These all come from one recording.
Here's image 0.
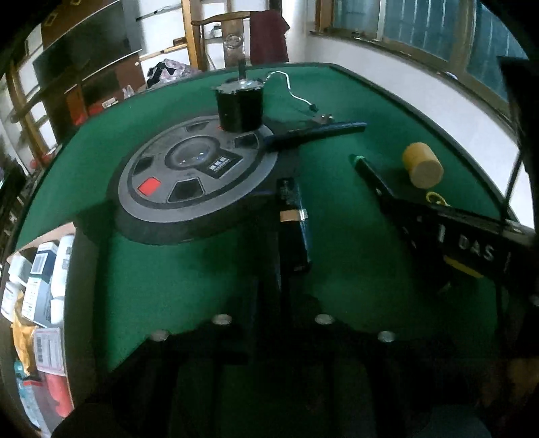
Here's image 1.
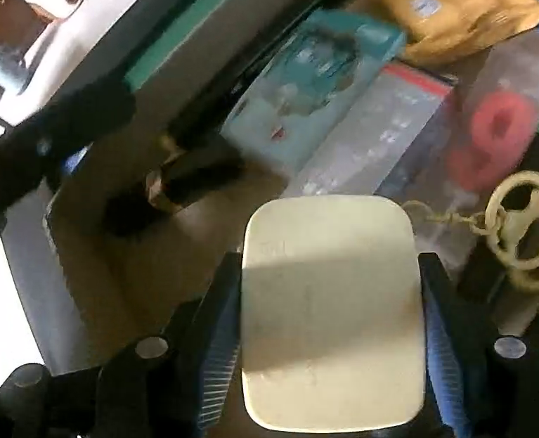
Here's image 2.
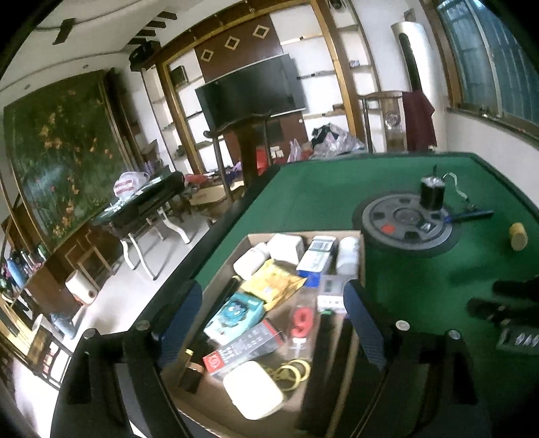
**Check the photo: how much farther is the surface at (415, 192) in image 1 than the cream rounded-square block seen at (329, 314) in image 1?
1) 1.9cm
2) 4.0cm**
2

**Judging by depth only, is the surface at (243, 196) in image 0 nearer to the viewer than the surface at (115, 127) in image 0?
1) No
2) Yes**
2

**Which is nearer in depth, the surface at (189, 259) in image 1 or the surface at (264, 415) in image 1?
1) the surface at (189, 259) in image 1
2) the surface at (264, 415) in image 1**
2

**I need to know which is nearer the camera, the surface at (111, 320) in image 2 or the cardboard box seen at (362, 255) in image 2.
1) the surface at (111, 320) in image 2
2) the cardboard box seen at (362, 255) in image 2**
2

